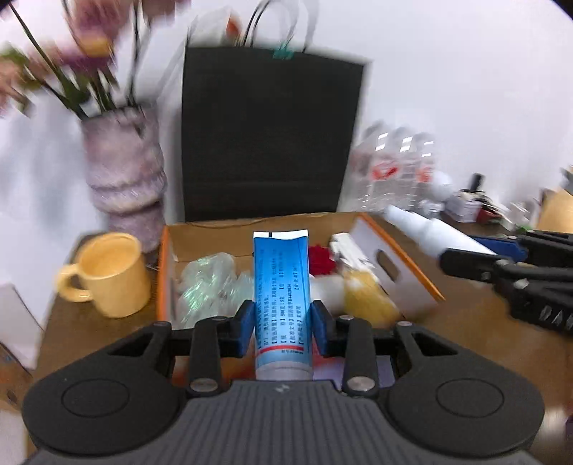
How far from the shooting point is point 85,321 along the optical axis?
0.282 meters

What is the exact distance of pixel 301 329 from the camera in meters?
0.131

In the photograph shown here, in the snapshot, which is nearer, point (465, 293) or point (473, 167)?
point (465, 293)

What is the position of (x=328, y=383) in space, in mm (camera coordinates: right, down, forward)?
(11, 36, 60)

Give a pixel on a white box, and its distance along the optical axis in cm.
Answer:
(349, 252), 42.4 cm

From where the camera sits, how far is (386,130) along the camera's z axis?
1.528 feet

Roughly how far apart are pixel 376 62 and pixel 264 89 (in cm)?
27.1

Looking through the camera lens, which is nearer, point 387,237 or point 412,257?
point 387,237

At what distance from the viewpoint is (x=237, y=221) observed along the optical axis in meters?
0.394

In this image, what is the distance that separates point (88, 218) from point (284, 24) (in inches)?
20.40

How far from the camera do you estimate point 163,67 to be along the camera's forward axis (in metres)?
0.329

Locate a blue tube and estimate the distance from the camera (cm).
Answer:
(281, 286), 14.6 cm

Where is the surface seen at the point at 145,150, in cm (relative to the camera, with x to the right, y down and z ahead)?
(-19.1, -12.6, 32.0)

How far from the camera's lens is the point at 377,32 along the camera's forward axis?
0.369 m

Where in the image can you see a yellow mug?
[107,275]

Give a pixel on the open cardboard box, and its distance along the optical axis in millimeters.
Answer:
[201, 236], 386 millimeters

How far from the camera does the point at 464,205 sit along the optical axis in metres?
0.621

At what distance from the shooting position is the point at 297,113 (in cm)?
33.5

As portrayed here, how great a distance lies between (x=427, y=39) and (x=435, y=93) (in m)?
0.132

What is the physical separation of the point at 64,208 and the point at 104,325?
0.989ft

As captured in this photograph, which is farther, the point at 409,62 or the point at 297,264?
the point at 409,62

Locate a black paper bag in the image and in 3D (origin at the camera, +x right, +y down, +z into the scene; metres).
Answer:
(269, 136), at (-0.020, -0.143, 0.345)
